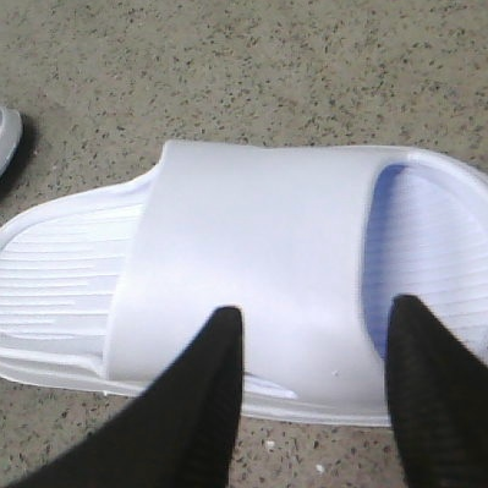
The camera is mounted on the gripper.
Teleop check — nudging the hand 0.2 m forward, would it still be short of the slipper near (87,292)? Return a boolean.
False
How far do the fingertips need to slide left or right to match up with the slipper near (87,292)?
0.089 m left
